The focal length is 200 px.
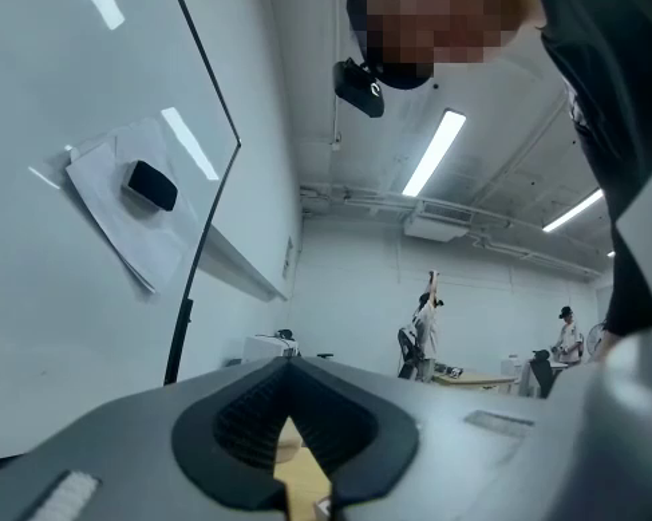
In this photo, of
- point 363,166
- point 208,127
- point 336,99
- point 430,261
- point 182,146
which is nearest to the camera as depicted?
point 182,146

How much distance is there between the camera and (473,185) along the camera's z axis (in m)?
2.864

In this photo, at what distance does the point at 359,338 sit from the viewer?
3093 millimetres

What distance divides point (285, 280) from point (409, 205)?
2.320 metres

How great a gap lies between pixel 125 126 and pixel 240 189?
2.768 feet

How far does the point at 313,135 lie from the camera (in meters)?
2.157

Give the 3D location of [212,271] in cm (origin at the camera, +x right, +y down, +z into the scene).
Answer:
(-67.8, 6.4, 108.7)

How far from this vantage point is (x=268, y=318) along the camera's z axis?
2465mm

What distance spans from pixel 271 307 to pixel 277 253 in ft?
2.902

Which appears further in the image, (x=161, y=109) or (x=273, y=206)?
(x=273, y=206)

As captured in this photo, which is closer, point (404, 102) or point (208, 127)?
point (208, 127)

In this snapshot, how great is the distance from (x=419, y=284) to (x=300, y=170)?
8.748ft

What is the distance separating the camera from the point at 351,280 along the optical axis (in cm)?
336.4

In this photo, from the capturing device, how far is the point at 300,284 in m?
3.301

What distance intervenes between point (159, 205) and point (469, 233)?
13.730 feet

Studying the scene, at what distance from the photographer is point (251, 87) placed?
91.4 centimetres

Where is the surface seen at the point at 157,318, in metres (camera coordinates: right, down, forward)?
(-0.370, 0.130, 0.345)

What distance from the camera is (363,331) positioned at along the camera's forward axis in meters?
3.129

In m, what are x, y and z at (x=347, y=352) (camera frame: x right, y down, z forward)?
(0.360, 1.440, 3.015)

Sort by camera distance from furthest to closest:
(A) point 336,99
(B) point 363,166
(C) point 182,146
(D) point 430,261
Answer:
(D) point 430,261 → (B) point 363,166 → (A) point 336,99 → (C) point 182,146

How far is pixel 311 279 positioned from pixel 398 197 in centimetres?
193.0

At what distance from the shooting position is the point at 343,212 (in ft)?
11.851

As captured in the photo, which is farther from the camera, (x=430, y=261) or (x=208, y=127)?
(x=430, y=261)
